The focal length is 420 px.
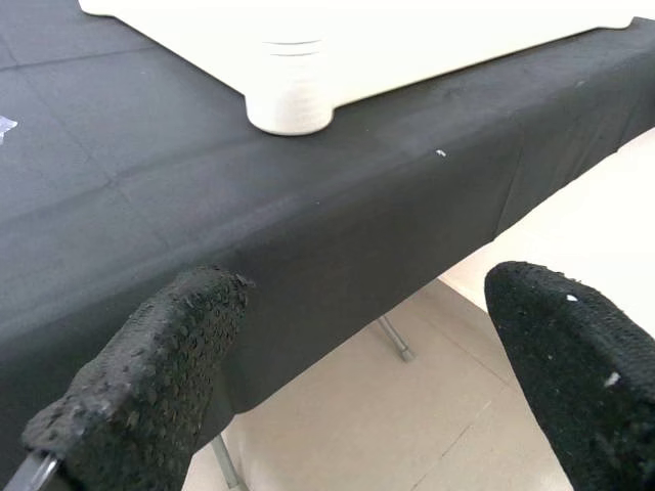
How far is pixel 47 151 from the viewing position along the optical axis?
0.679 ft

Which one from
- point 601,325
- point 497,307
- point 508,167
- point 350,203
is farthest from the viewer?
point 508,167

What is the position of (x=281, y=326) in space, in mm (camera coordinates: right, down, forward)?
(-23, 39, 199)

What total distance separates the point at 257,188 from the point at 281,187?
0.011 metres

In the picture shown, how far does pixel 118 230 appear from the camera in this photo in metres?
0.166

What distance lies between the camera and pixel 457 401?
2.852ft

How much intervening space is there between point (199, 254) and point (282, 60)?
112mm

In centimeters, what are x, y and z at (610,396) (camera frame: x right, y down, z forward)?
(4.1, 2.2, 6.1)

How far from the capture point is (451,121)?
0.260 meters

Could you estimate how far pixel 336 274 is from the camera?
209mm

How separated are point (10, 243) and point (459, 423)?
2.820ft

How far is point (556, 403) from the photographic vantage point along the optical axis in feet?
0.245

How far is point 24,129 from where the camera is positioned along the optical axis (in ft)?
0.731

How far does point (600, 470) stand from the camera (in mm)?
64

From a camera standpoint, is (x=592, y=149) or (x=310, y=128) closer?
(x=310, y=128)

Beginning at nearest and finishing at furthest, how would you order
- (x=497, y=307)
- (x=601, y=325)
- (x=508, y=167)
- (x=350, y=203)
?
(x=601, y=325) < (x=497, y=307) < (x=350, y=203) < (x=508, y=167)

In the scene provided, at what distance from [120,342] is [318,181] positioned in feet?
0.478

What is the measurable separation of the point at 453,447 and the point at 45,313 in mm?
839

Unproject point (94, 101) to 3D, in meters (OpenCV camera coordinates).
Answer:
(-0.145, -0.088, 0.254)

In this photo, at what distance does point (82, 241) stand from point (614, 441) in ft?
0.566

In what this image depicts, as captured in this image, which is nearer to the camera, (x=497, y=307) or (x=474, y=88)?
(x=497, y=307)

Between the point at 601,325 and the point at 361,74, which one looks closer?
the point at 601,325

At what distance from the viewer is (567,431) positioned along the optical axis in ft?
0.236
